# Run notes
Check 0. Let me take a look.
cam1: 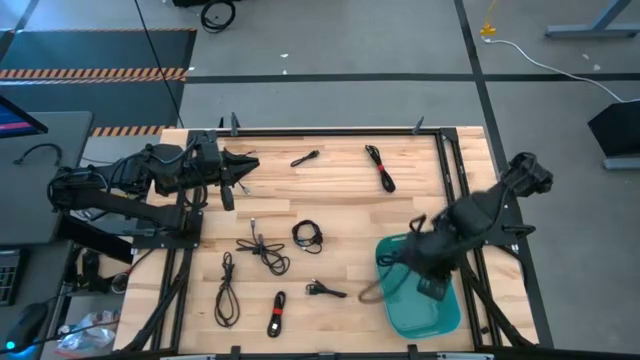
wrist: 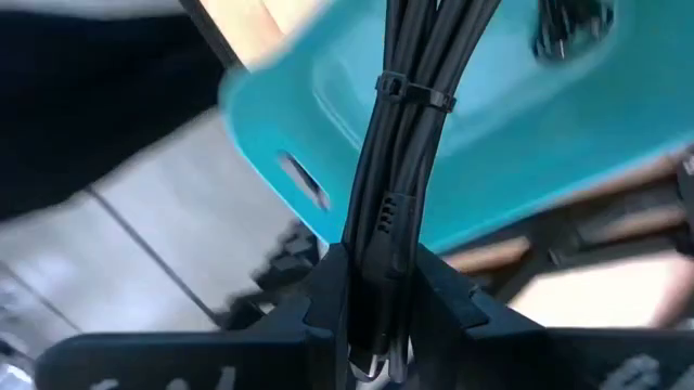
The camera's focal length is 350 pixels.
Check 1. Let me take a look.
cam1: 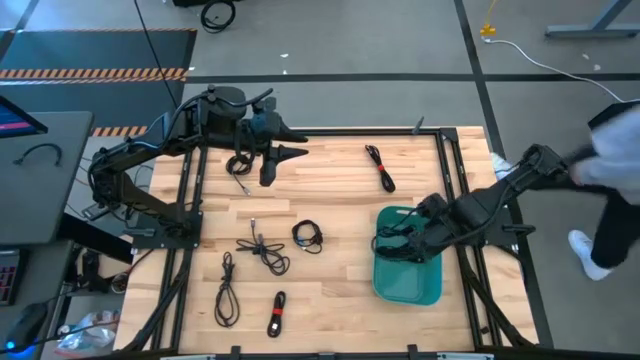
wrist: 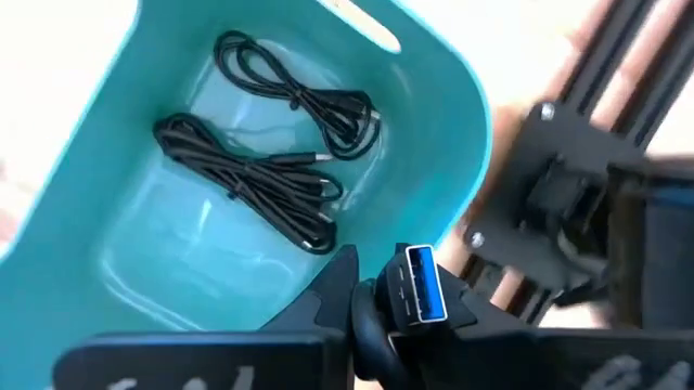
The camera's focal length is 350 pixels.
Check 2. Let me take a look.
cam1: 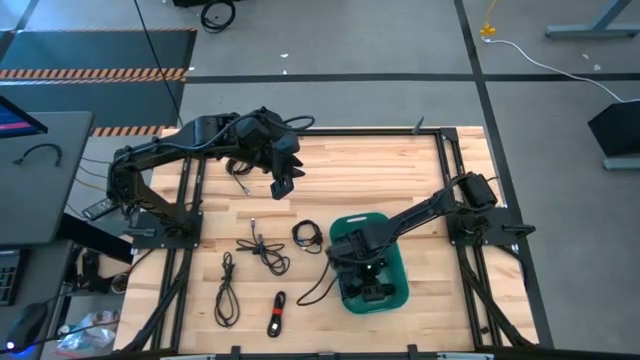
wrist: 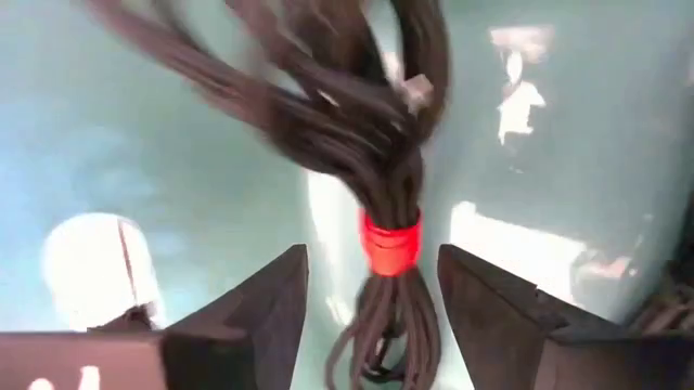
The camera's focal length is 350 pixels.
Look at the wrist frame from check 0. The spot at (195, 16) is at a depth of 34.5 centimeters.
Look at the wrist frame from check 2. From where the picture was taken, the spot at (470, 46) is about 11.2 centimeters away.
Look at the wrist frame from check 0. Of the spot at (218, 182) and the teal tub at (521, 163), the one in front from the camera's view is the teal tub at (521, 163).
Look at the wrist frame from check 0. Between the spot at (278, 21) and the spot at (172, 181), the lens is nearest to the spot at (278, 21).
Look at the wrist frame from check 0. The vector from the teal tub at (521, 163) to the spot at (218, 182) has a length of 150.0 centimeters.
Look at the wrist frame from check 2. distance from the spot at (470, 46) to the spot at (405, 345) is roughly 11.2 centimeters
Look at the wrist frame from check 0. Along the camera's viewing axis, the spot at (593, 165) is 20.0 centimeters out.
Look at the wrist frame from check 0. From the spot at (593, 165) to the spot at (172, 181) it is 174.5 centimeters.
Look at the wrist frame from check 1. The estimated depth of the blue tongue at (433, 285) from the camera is 7.1 centimeters.
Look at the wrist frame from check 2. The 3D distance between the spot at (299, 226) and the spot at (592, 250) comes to 10.9 centimeters.
